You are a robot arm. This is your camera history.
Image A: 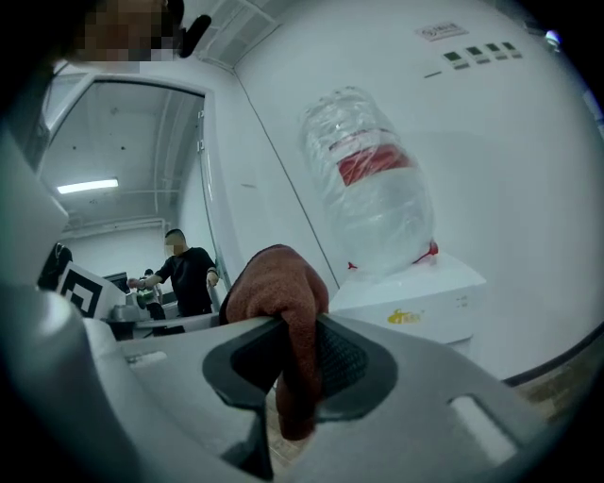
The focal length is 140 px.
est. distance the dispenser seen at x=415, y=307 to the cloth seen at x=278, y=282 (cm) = 21.5
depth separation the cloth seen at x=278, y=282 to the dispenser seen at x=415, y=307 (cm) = 7.2
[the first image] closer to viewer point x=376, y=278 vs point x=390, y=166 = point x=390, y=166
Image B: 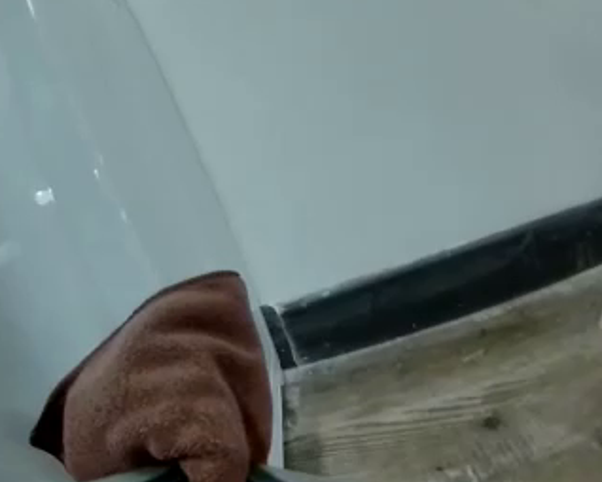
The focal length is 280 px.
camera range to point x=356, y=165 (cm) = 36.3
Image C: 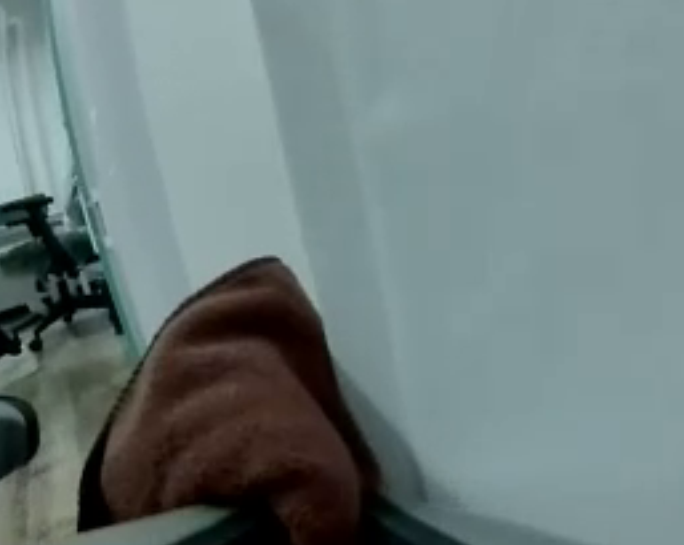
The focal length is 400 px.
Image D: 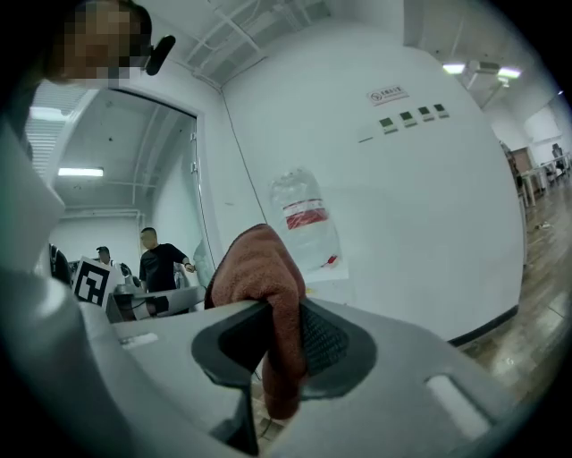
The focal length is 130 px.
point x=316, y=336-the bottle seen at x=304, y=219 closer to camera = point x=316, y=336
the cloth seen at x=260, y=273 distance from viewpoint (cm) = 9.9
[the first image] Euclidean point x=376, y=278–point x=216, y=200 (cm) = 70.6
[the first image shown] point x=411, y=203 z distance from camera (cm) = 20.6
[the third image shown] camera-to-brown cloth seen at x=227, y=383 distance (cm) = 10.4
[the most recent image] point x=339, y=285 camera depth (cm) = 43.4
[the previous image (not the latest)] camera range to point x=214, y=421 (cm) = 9.7
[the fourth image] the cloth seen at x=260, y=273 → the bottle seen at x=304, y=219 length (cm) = 43.9
